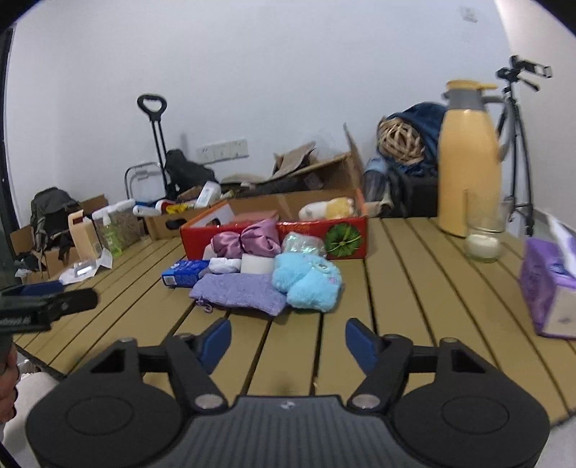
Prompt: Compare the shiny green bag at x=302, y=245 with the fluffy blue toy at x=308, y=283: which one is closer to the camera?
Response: The fluffy blue toy.

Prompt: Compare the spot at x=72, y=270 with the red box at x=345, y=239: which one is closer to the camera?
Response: The red box at x=345, y=239.

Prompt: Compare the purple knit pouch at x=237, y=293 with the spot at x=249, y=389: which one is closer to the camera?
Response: The spot at x=249, y=389.

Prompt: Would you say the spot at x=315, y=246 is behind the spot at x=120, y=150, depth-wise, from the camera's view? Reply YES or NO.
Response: NO.

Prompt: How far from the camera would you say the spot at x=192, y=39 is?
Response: 891 mm.

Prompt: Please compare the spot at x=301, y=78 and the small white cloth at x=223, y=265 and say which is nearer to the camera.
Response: The small white cloth at x=223, y=265.

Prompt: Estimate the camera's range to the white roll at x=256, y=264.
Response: 361 mm.

